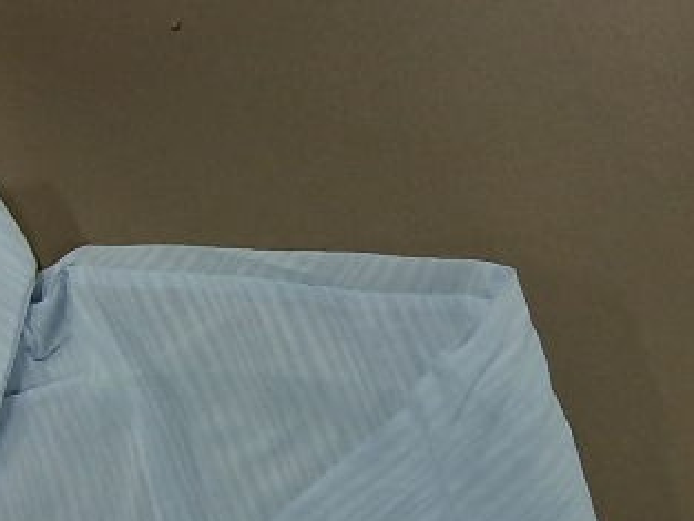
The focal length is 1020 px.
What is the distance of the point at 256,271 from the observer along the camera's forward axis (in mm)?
344

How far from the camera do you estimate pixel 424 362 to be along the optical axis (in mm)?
324

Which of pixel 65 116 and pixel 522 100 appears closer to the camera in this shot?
pixel 522 100

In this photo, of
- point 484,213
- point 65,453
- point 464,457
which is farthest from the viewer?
point 65,453

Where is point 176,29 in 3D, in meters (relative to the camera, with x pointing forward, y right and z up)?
(0.364, -0.059, 0.080)

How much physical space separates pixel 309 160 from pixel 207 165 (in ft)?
0.12

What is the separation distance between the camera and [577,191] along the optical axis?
0.32 m

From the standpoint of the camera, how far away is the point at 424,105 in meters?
0.34

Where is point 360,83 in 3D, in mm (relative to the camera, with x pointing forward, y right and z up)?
(343, 5, 58)

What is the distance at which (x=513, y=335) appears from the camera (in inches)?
11.68

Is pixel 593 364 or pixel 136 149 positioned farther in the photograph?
pixel 136 149

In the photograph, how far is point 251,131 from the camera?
0.35m

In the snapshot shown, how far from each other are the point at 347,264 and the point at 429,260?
0.090 feet

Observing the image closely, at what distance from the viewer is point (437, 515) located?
1.036 ft

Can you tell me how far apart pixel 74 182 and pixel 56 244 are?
23 millimetres

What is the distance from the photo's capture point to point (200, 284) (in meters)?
0.35

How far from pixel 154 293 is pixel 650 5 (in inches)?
7.30

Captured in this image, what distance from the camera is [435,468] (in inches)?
12.47

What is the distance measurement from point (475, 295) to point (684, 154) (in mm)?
76

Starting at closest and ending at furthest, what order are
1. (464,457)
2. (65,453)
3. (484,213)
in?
(464,457) → (484,213) → (65,453)

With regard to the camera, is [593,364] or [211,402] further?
[211,402]

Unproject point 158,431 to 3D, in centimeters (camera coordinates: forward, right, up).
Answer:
(34.6, -6.4, -5.8)

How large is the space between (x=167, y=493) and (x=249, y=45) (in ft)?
0.51
